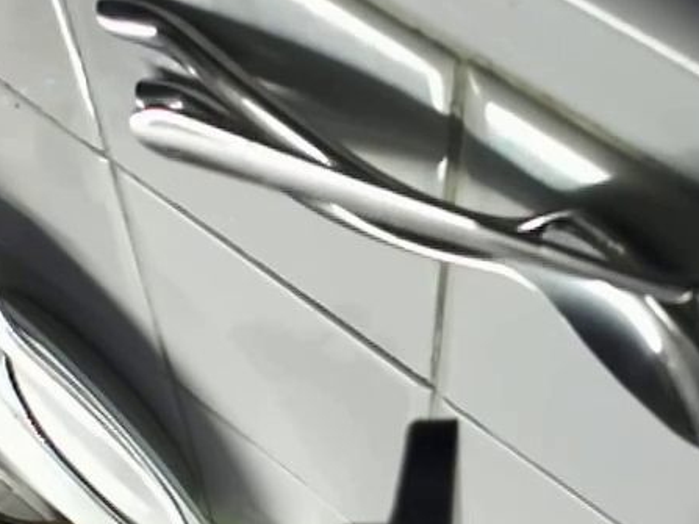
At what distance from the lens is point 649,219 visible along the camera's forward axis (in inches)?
7.10

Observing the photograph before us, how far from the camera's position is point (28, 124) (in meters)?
0.344

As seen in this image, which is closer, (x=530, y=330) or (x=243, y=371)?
(x=530, y=330)

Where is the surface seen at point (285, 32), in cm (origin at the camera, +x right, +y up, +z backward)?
(-1.1, 4.3, -22.1)

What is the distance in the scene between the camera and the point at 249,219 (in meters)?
0.283

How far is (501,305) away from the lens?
22.9 cm

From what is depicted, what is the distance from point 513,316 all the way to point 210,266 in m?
0.115

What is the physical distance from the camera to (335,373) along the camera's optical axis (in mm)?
308

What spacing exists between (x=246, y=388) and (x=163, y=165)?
90 mm

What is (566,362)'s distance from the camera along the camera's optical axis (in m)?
0.225

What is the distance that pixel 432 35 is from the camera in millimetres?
191

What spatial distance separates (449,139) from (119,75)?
0.108m

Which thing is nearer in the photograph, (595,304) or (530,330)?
(595,304)

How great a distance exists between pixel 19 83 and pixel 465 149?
16.8 centimetres

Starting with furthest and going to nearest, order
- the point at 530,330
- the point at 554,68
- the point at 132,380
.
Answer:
the point at 132,380, the point at 530,330, the point at 554,68

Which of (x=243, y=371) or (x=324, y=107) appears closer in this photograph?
(x=324, y=107)

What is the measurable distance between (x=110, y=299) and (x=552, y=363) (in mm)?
205

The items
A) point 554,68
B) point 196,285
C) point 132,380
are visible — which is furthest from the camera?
point 132,380

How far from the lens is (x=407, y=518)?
13.0 centimetres

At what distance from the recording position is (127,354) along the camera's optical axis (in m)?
0.423

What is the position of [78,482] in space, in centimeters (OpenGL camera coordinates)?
(-10.1, -8.4, -44.9)

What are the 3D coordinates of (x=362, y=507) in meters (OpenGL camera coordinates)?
(0.004, -0.077, -0.357)

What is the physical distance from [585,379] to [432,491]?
0.315 ft
